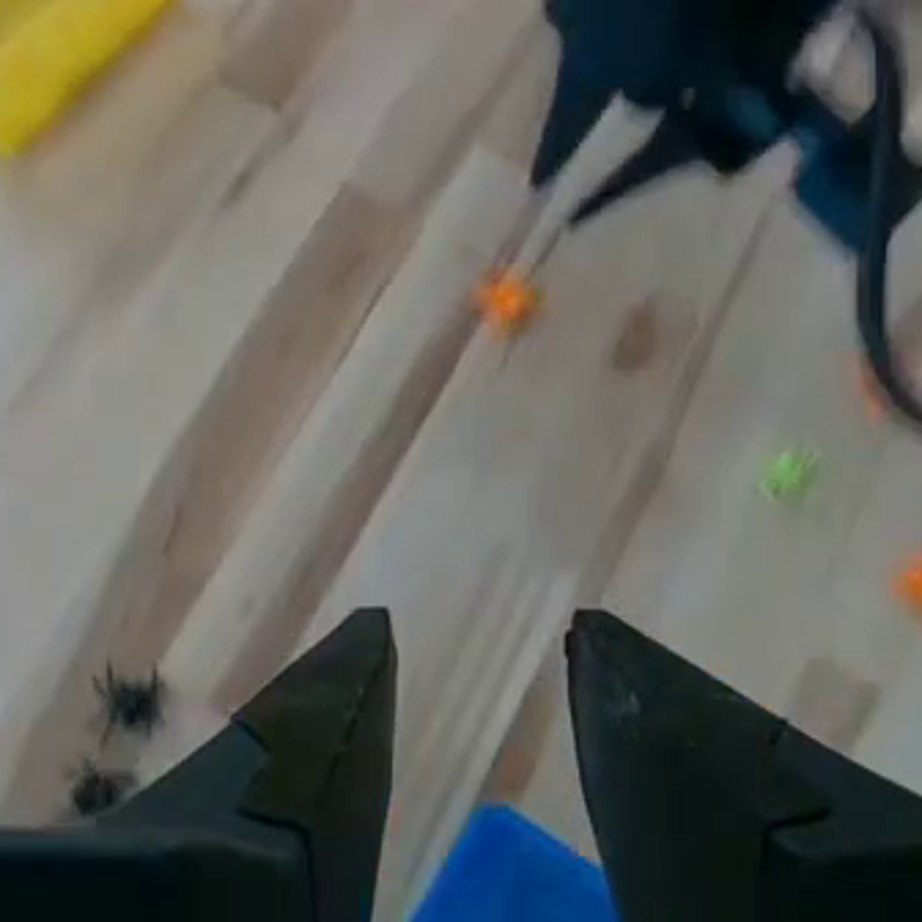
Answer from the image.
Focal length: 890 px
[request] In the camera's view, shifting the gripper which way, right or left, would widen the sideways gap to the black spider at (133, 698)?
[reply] right
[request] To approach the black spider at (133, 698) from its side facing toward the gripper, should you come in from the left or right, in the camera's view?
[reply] right
